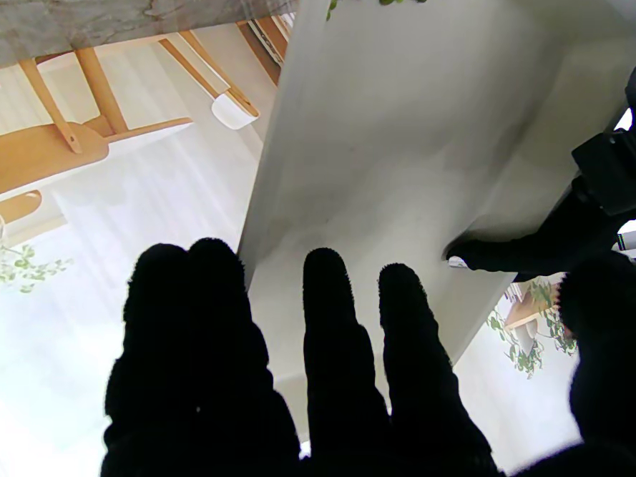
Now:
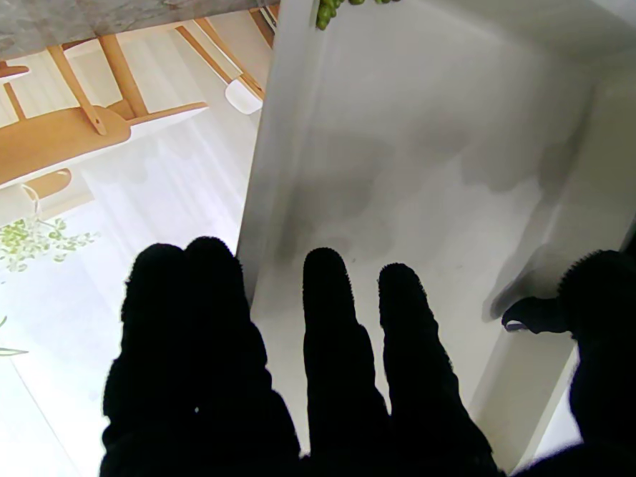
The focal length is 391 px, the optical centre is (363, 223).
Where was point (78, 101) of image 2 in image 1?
[51, 118]
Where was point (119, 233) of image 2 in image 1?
[95, 259]
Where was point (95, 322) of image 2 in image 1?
[65, 356]
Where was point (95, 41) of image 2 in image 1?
[71, 55]
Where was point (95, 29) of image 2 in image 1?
[71, 42]
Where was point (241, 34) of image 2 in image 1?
[228, 48]
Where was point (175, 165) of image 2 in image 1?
[157, 184]
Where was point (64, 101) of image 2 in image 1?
[35, 117]
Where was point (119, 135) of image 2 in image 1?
[96, 153]
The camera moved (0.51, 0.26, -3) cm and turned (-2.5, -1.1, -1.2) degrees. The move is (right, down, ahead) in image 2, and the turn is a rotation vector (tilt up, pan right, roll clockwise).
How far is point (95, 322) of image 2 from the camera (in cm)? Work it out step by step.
Same point in image 1: (65, 356)
Lens distortion: small
Corrected for the turn = (65, 356) rotated by (2.5, 1.1, 1.2) degrees = (78, 330)
Disparity in x = 78 − 95 = -17 px
Pixels from centre = 78 − 363 = -285 px
Depth = (focal length × move right − pixels from centre × move ahead) / disparity = (391 × 0.51 − (-285) × (-3)) / (-17) = (199.41 − 855) / (-17) = -655.59 / (-17) = 38.6 cm
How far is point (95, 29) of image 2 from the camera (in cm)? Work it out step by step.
Same point in image 1: (71, 42)
Lens distortion: small
Corrected for the turn = (71, 42) rotated by (2.5, 1.1, 1.2) degrees = (80, 17)
Disparity in x = 80 − 95 = -15 px
Pixels from centre = 80 − 363 = -283 px
Depth = (focal length × move right − pixels from centre × move ahead) / disparity = (391 × 0.51 − (-283) × (-3)) / (-15) = (199.41 − 849) / (-15) = -649.59 / (-15) = 43.3 cm
